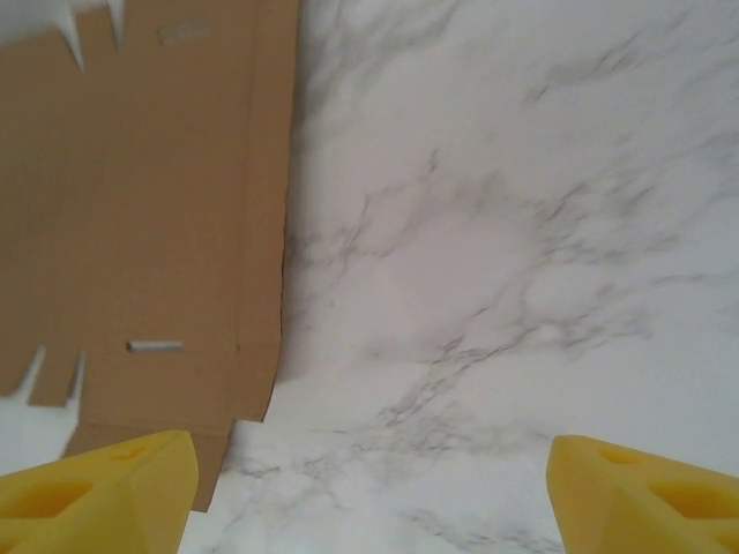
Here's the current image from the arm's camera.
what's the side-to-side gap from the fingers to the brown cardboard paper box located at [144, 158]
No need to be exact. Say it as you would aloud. Left twenty centimetres.
